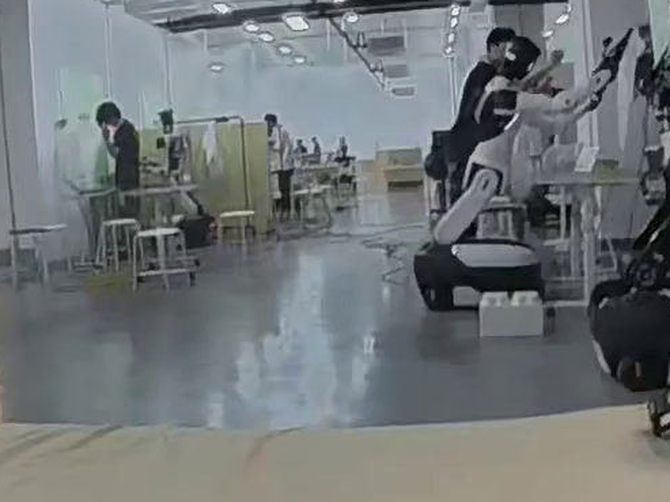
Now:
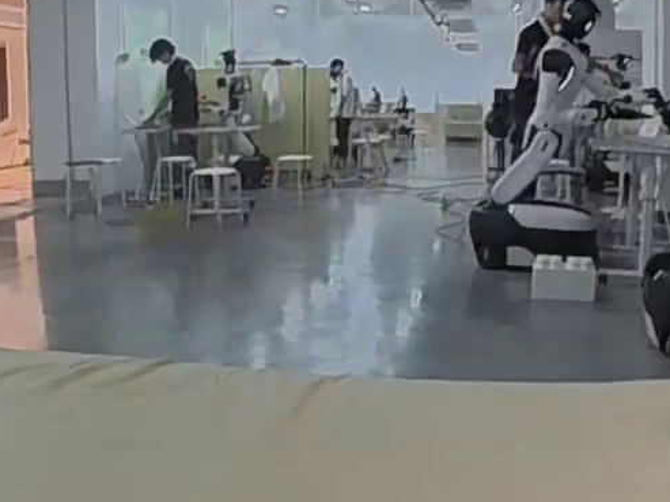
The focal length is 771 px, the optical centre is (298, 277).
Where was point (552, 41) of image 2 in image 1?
[495, 82]
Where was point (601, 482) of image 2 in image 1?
out of view
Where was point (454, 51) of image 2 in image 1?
[390, 96]
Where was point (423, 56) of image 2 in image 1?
[359, 104]
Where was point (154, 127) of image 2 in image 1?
[96, 191]
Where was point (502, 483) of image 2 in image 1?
out of view
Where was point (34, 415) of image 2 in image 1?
out of view
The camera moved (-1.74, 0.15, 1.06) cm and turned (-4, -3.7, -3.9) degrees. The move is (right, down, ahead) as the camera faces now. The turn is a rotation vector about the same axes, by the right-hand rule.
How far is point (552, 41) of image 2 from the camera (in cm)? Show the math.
Match in image 1: (495, 82)
Lens distortion: too large to triangulate
Estimated depth ~ 389.7 cm
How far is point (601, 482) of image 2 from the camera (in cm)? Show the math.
Match in image 1: out of view, so can't triangulate
Estimated depth ~ 83.2 cm
